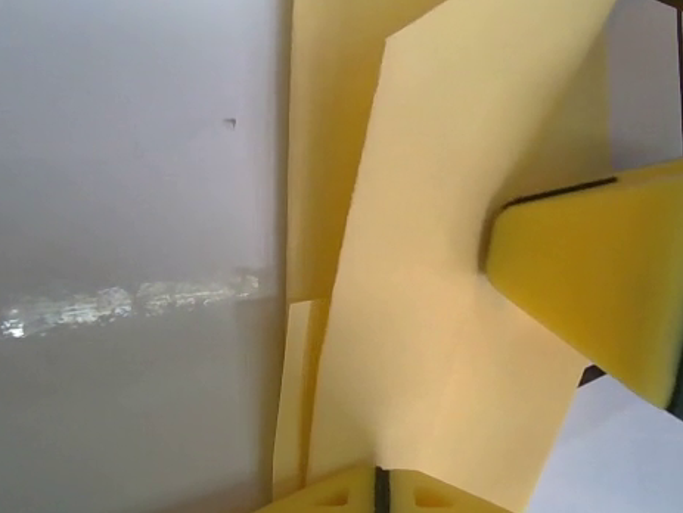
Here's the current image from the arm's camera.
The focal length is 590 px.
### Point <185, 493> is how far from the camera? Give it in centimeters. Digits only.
7.7

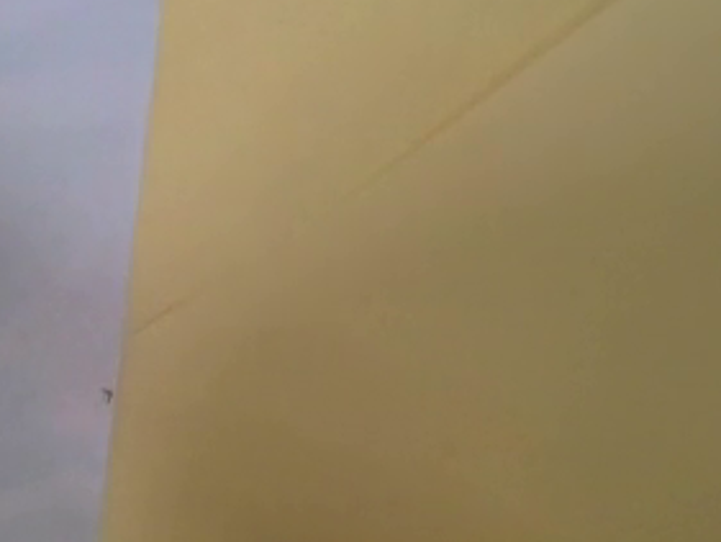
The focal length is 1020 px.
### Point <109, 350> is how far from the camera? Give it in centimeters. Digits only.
10.2

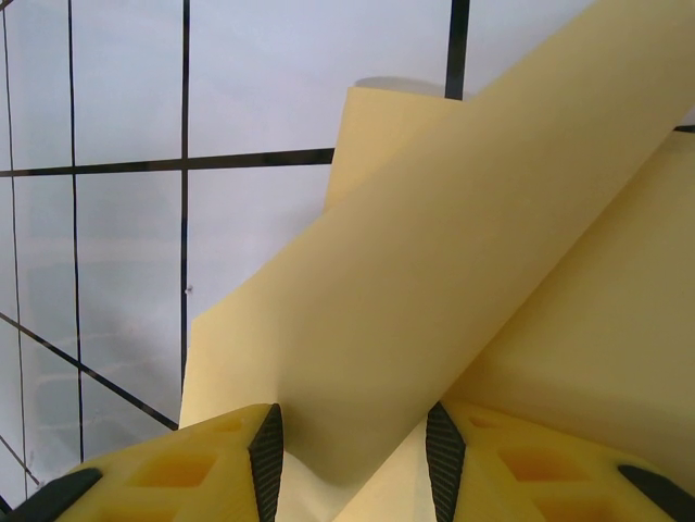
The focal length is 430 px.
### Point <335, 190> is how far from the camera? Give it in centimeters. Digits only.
10.8

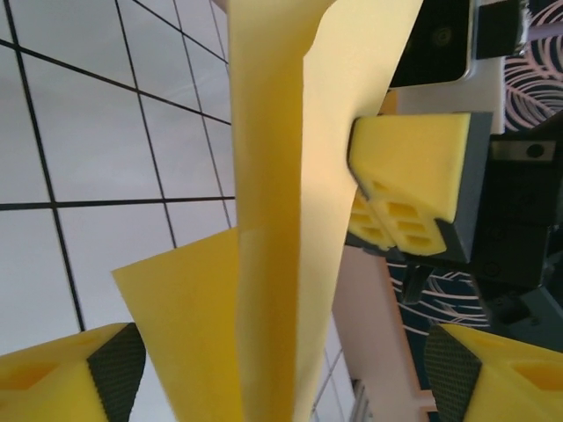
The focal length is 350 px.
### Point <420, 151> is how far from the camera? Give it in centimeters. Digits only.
10.2

